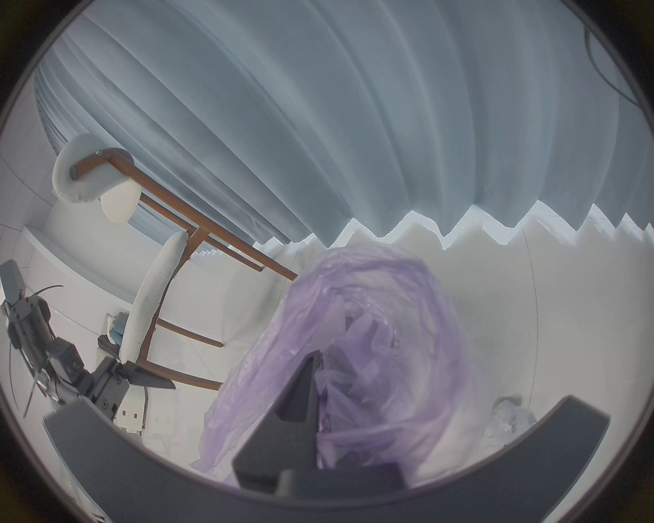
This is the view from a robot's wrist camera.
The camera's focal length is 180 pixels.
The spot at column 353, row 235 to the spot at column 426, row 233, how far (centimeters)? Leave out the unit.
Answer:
25.1
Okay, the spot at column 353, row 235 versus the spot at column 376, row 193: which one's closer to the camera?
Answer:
spot at column 376, row 193
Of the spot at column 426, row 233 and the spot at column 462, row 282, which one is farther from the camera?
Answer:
spot at column 426, row 233
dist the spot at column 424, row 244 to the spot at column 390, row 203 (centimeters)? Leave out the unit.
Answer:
14.7
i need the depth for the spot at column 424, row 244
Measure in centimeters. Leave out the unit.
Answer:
44.6
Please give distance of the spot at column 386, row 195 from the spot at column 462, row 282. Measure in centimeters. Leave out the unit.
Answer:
28.2
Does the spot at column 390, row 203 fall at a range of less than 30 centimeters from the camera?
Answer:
No.
